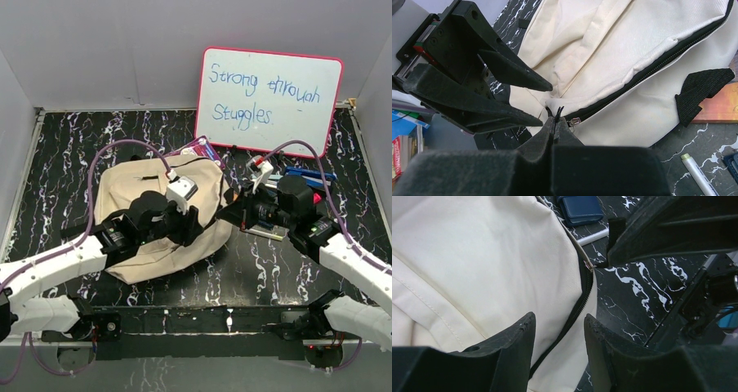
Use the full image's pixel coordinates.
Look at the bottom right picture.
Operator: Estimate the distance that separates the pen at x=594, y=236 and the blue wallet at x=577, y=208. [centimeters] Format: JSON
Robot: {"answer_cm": 5.7}
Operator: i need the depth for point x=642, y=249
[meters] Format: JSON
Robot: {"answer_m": 0.117}
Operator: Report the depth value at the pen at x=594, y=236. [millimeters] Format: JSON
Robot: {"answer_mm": 327}
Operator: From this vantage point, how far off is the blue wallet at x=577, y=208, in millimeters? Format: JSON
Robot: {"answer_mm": 311}
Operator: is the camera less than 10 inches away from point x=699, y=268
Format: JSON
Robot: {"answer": false}
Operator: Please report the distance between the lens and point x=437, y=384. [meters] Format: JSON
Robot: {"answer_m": 0.037}
